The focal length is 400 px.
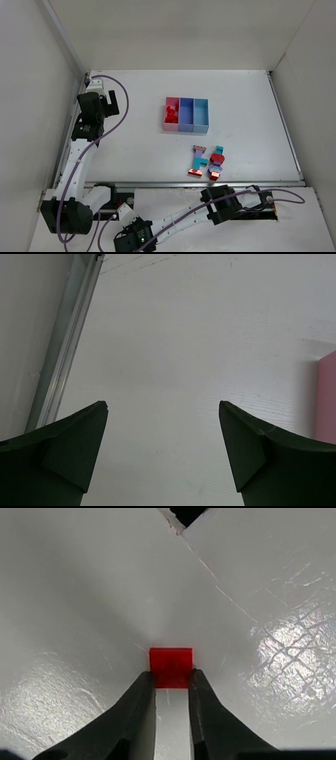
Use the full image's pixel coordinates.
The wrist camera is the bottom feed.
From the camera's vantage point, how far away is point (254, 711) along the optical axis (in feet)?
0.515

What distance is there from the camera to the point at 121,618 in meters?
0.145

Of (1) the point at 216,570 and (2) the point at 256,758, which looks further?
(1) the point at 216,570

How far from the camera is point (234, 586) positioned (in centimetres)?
13.7

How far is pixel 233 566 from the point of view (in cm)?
13.4

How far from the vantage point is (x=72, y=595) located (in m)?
0.143

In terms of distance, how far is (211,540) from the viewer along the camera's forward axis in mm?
131

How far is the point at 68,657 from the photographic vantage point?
0.503ft

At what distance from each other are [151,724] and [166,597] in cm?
4.6

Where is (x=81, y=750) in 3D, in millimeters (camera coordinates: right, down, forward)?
(-17, 23, 77)

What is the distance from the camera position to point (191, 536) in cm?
13.1

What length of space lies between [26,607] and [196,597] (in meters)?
0.063

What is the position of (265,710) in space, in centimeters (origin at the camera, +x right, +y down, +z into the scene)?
(3.9, 3.1, 15.6)

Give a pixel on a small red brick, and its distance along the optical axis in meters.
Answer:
(170,666), 0.151 meters

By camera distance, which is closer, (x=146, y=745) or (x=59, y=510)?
(x=146, y=745)

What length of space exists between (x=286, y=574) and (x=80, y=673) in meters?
0.086

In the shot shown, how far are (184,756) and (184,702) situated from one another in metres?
0.027

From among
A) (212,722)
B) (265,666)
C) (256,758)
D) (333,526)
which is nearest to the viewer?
(256,758)
